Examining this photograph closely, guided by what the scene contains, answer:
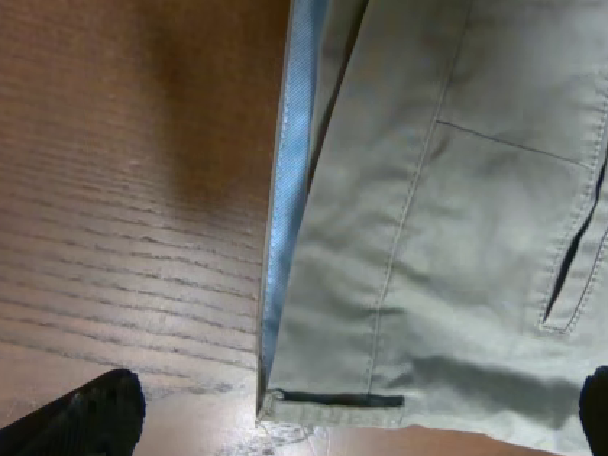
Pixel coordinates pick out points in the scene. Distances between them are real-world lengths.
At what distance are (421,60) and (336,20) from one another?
3.7 cm

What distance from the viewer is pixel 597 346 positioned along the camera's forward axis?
210mm

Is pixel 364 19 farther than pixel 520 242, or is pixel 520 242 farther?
pixel 520 242

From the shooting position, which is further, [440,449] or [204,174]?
[440,449]

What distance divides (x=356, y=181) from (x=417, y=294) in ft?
0.184

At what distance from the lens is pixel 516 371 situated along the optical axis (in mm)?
211

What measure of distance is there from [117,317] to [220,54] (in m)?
0.106

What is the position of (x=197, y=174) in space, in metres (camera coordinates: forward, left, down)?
(0.181, 0.039, -0.020)

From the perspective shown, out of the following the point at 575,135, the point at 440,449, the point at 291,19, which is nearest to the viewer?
the point at 291,19

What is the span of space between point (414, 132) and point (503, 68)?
0.046 meters

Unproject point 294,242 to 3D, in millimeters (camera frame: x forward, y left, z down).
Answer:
(189, 3, 6)

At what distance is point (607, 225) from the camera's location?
0.645 ft

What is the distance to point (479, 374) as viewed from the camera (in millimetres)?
210

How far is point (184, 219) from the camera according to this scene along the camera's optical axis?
184mm

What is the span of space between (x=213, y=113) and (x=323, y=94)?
0.135ft

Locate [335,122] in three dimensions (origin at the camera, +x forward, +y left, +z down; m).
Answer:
(0.182, -0.013, -0.041)

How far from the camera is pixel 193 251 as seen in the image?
18.7 cm

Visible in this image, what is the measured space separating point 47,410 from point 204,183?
0.113m

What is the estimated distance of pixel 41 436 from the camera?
7.2cm

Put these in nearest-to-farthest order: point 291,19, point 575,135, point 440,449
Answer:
point 291,19, point 575,135, point 440,449

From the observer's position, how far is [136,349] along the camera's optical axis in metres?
0.193

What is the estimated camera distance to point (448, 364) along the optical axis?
0.207m

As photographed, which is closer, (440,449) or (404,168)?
(404,168)
